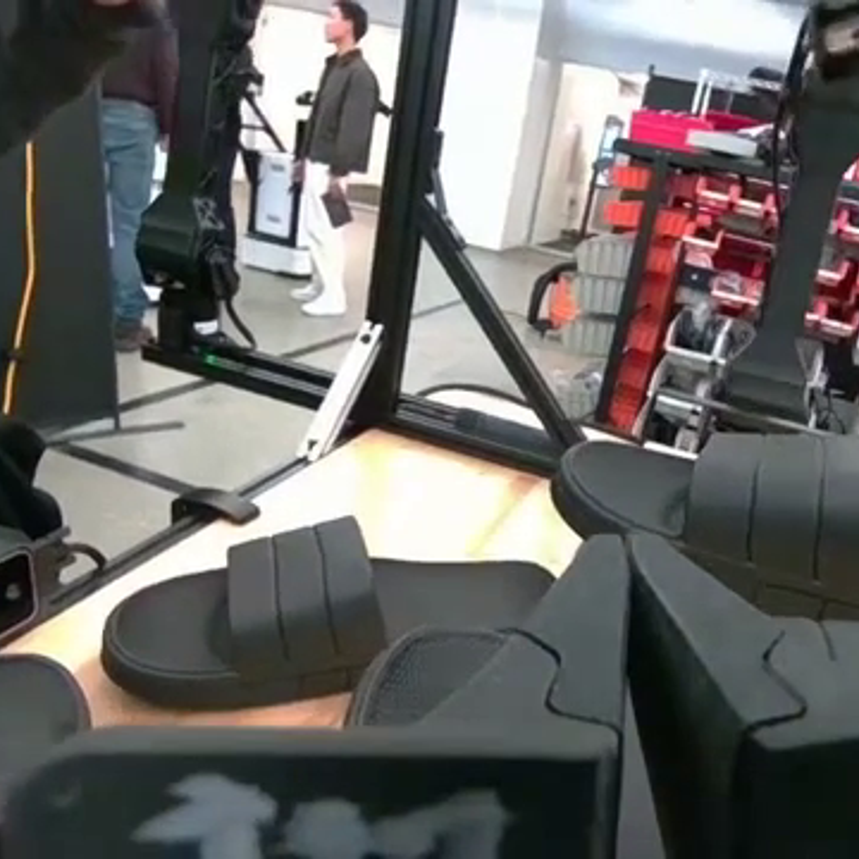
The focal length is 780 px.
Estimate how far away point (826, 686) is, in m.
0.064
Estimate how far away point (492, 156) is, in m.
4.706
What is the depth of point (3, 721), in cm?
32.0
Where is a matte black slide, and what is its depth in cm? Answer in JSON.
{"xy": [258, 633], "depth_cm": 39.1}
